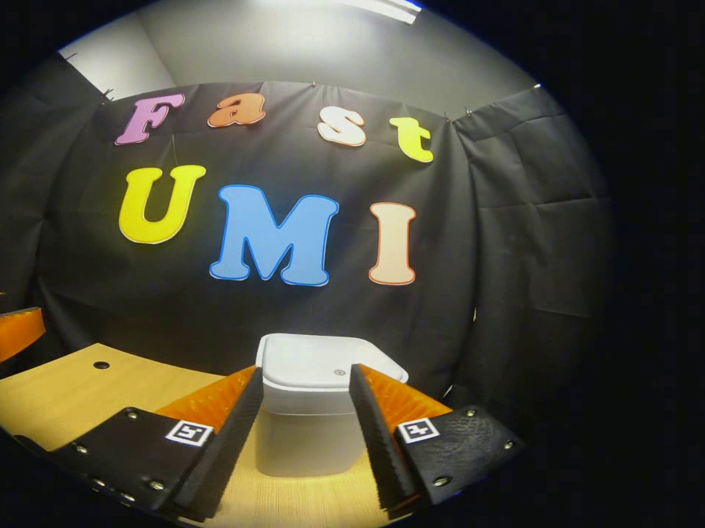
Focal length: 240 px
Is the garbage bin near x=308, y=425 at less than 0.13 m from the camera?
no
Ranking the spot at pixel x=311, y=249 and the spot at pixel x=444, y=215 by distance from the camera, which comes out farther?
Farther: the spot at pixel x=444, y=215
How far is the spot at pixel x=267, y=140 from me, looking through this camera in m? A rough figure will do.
0.63 m or so.
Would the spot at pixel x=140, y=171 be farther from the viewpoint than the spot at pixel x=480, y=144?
no
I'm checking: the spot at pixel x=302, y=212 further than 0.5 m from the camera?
yes
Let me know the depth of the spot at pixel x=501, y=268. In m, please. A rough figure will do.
Roughly 0.75 m.
